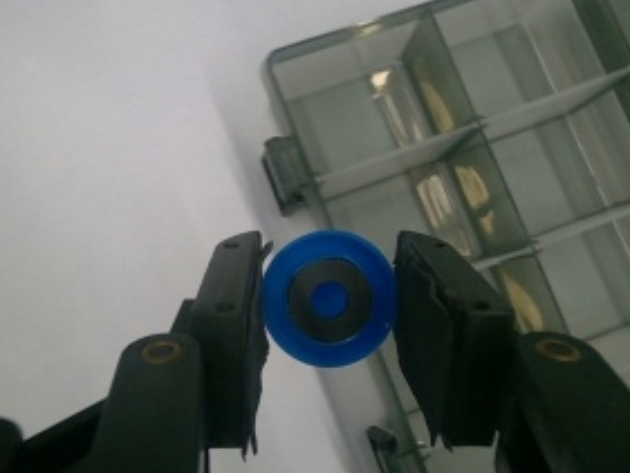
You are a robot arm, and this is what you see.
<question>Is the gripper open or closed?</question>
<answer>The gripper is partly closed, with its jaws on either side of an object.</answer>
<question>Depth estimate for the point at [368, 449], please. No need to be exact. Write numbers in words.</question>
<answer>eight inches</answer>
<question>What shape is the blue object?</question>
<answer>It is round, with concentric rings.</answer>
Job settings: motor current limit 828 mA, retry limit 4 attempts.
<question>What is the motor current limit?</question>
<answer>828 mA</answer>
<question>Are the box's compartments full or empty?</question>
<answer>they look empty</answer>
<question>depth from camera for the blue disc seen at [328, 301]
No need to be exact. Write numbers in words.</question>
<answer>four inches</answer>
